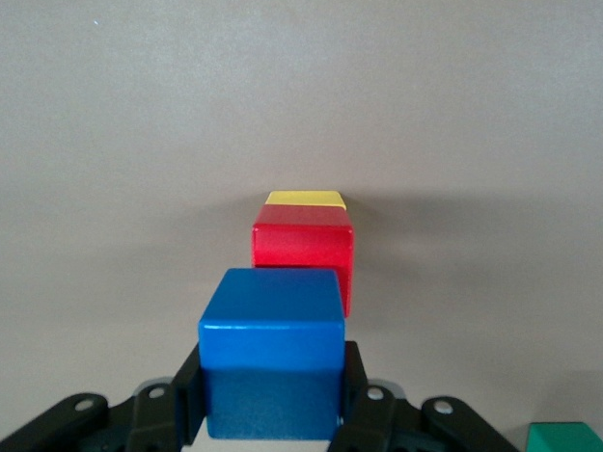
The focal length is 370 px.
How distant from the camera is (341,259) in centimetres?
17.7

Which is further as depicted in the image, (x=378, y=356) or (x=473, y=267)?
(x=378, y=356)

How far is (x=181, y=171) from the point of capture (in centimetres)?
26.8

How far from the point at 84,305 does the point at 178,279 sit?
0.268ft

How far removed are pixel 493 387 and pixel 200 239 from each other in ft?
0.90

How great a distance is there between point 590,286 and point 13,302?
45.7 centimetres

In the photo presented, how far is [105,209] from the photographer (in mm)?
276

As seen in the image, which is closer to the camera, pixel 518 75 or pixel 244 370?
pixel 244 370

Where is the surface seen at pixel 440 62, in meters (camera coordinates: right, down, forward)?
(0.093, -0.109, 0.246)

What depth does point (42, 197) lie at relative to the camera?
0.27m

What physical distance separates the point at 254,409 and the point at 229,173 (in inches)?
6.88

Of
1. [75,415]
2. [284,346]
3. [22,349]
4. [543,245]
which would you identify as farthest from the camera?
[22,349]

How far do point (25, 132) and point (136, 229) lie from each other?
10.0cm

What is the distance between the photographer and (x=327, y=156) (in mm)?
264

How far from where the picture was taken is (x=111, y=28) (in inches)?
9.59

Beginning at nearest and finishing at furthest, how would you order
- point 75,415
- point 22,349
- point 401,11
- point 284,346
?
1. point 75,415
2. point 284,346
3. point 401,11
4. point 22,349

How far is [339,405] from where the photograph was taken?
0.425 ft

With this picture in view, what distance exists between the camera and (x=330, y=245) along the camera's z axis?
0.576ft

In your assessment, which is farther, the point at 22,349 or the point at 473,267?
the point at 22,349

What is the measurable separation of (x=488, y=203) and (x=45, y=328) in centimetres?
36.1

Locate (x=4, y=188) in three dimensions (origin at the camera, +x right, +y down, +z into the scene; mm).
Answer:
(-218, -28, 273)

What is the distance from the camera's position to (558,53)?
0.24 meters

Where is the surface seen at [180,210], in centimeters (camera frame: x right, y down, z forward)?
(-8.9, -1.1, 27.6)
